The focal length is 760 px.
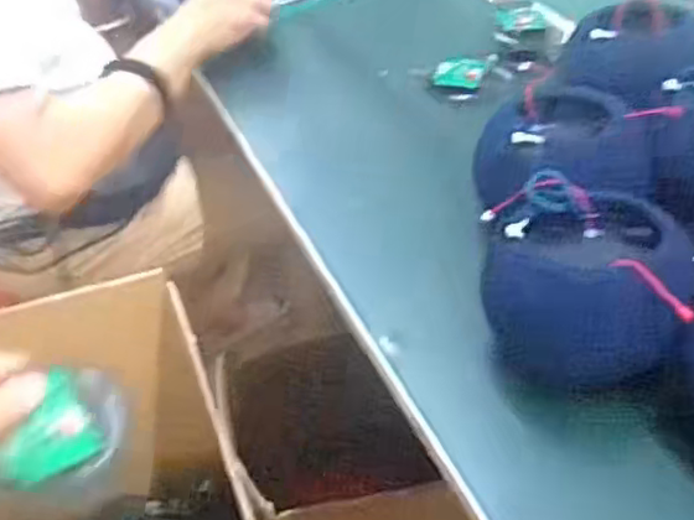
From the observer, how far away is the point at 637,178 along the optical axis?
56.7 cm

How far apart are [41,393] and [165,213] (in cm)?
63.0

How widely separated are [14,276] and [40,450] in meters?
0.695

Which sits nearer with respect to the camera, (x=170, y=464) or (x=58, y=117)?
(x=58, y=117)

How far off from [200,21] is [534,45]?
0.378m

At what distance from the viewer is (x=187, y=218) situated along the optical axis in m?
1.081

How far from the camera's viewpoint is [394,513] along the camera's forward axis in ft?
3.735

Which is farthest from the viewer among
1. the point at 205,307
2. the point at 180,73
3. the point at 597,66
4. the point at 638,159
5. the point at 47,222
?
the point at 205,307

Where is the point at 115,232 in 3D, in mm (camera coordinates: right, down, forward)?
(-316, -36, 1035)

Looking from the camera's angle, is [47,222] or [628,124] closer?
[628,124]

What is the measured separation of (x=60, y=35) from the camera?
42.38 inches

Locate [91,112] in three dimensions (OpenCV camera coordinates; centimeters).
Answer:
(-26.9, -15.3, 80.6)

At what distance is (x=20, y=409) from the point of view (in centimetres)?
44.9

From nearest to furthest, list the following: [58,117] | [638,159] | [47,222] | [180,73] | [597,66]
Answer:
[638,159] → [597,66] → [58,117] → [180,73] → [47,222]

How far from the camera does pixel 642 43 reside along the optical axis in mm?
688

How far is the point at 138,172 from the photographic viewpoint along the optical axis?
1013mm

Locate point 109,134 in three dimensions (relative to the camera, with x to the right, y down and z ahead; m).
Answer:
(-0.257, -0.134, 0.827)

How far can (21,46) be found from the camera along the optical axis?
40.87 inches

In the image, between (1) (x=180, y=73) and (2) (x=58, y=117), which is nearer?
(2) (x=58, y=117)

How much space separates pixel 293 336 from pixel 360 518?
22.05 inches

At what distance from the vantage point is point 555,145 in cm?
60.7

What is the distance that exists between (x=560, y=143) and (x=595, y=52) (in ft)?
0.440

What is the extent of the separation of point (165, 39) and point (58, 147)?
6.73 inches
